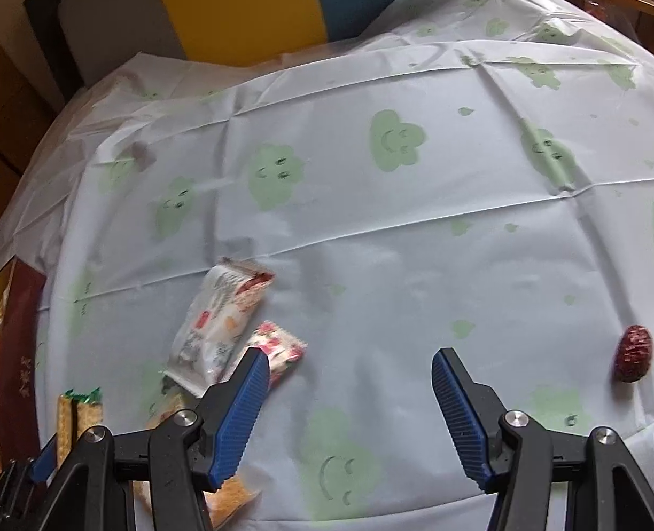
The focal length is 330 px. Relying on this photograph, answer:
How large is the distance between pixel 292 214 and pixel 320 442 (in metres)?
0.150

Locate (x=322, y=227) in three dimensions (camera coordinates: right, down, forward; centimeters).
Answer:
(-0.3, -2.5, 21.9)

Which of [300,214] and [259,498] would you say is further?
[300,214]

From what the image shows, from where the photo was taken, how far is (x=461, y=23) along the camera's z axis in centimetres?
46.4

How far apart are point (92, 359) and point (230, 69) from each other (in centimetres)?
75.1

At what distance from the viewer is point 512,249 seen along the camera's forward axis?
0.180m

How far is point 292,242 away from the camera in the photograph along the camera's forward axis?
0.219 m

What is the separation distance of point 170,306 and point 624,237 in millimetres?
331

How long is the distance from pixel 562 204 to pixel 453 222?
8.5cm

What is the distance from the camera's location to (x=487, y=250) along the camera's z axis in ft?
0.604

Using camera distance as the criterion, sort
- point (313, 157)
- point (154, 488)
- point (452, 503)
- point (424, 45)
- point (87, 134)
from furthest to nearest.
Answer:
1. point (87, 134)
2. point (424, 45)
3. point (313, 157)
4. point (452, 503)
5. point (154, 488)

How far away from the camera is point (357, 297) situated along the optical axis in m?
0.192

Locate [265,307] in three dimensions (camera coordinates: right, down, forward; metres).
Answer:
(-0.039, 0.026, 0.203)

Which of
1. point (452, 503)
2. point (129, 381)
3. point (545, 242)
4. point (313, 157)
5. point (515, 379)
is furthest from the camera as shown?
point (313, 157)

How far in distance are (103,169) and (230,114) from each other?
0.563ft

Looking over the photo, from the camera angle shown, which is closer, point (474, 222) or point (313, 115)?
point (474, 222)

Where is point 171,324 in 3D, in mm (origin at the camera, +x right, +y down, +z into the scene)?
(-112, 42, 214)

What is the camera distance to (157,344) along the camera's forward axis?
0.687ft

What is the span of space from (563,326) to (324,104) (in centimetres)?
26.3

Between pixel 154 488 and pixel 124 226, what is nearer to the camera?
pixel 154 488

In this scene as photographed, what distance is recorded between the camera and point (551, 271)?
167mm

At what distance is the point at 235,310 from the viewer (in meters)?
0.196

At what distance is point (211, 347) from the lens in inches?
7.34
